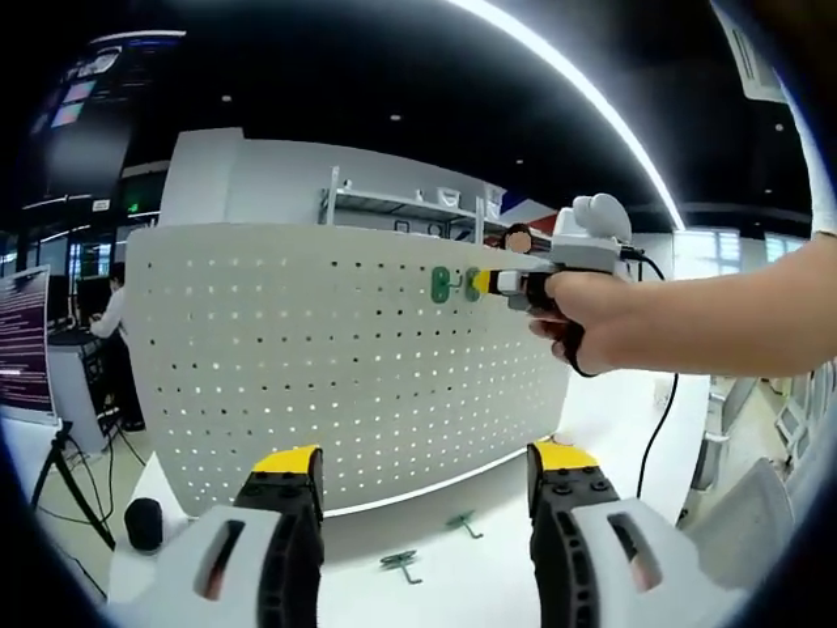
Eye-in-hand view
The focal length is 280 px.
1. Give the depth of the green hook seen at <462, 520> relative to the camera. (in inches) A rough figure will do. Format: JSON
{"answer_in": 12}
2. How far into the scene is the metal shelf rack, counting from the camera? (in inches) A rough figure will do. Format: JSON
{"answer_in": 84}
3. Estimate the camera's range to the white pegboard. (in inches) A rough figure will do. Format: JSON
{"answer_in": 9}
